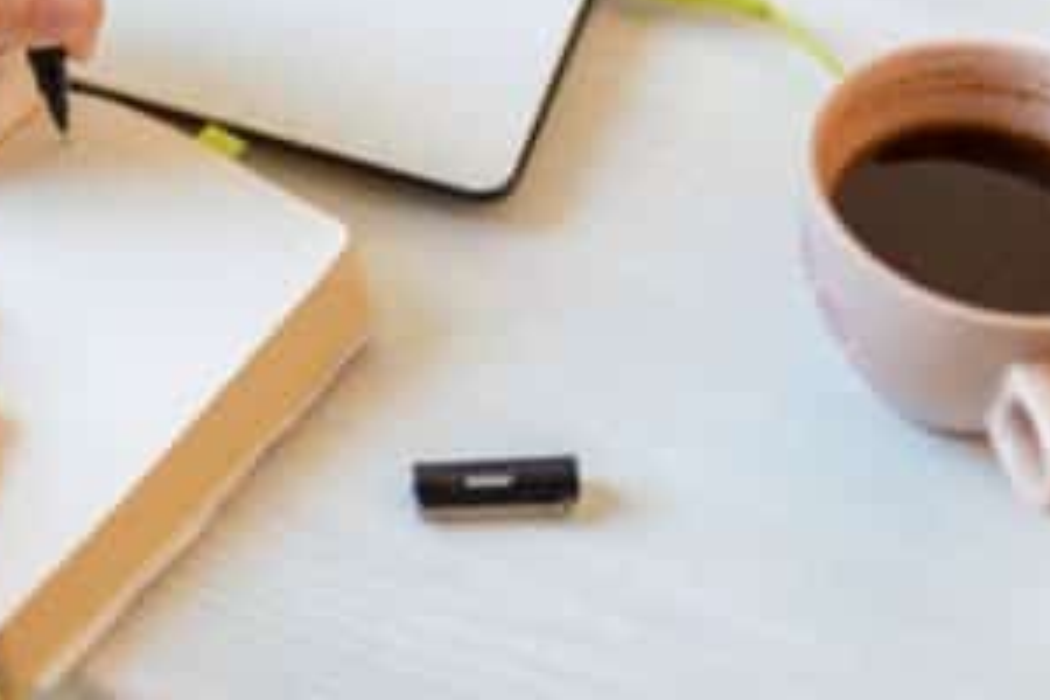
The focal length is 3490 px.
From the camera, how far is the coffee mug at (985, 341)? Answer: ~86.8cm
